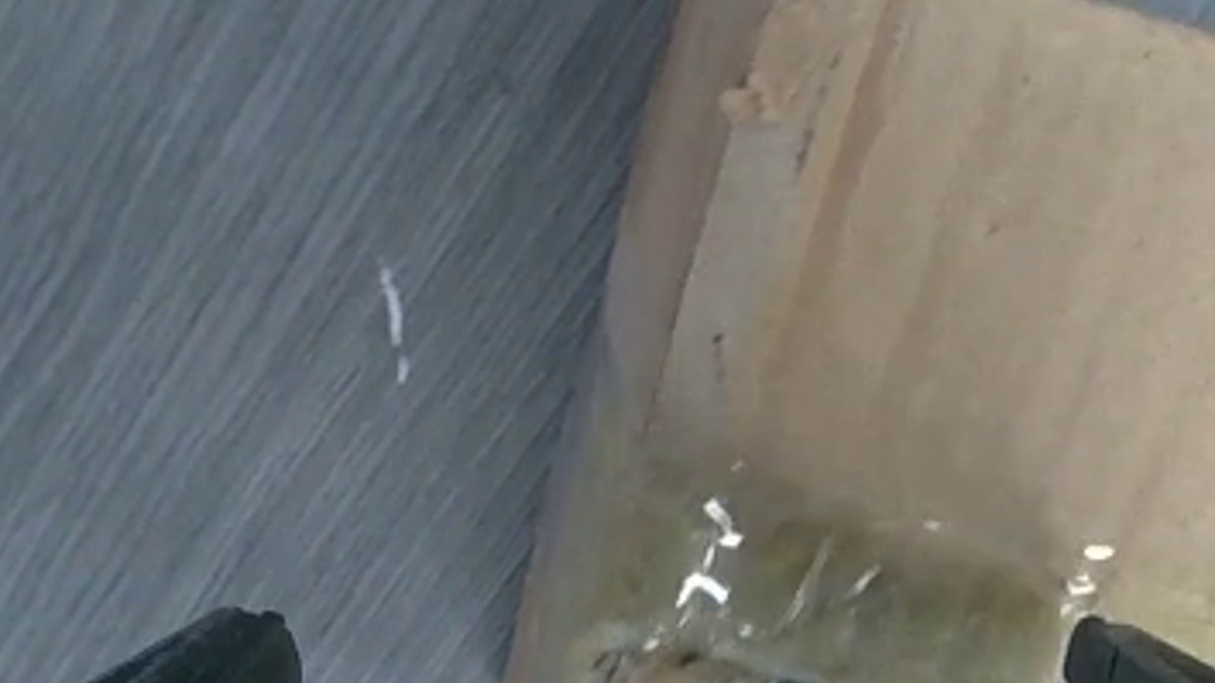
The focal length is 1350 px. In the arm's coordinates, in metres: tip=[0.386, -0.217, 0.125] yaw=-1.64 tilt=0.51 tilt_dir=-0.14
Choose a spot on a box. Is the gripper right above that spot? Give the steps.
Box: at (1041, 269)
Going straight down, the gripper lands at: (675, 625)
Error right in the image ≈ 0.037 m
Error up in the image ≈ 0.041 m
Image right, in the arm's axes = (cos(yaw), sin(yaw)) = (cos(-1.64), sin(-1.64)) = (-0.069, -0.998)
Image up, in the arm's axes = (-sin(yaw), cos(yaw)) = (0.998, -0.069)
Move = error right · image right + error up · image up = 0.037 · (-0.069, -0.998) + 0.041 · (0.998, -0.069) = (0.038, -0.040) m
Target = tip + move = (0.386, -0.217) + (0.038, -0.040) = (0.424, -0.257) m
Length of the move = √(0.038² + (-0.040)²) = 0.055 m
Lined up (within 0.02 m)? 0.055 ≥ 0.02, so no
